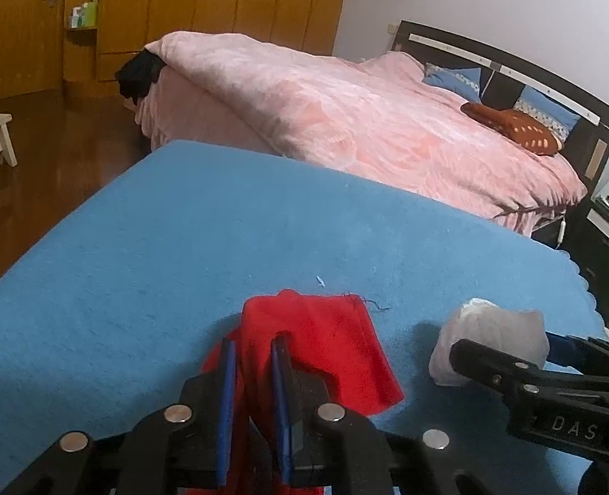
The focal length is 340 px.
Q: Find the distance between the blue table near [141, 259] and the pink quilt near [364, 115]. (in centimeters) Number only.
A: 47.7
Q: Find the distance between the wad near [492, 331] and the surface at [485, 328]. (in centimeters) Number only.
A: 0.5
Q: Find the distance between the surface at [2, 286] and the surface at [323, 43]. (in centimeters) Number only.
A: 356.2
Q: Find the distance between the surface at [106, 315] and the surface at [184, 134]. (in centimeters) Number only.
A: 90.0
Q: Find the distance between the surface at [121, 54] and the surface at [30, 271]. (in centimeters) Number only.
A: 273.2
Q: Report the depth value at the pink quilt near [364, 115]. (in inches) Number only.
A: 22.0
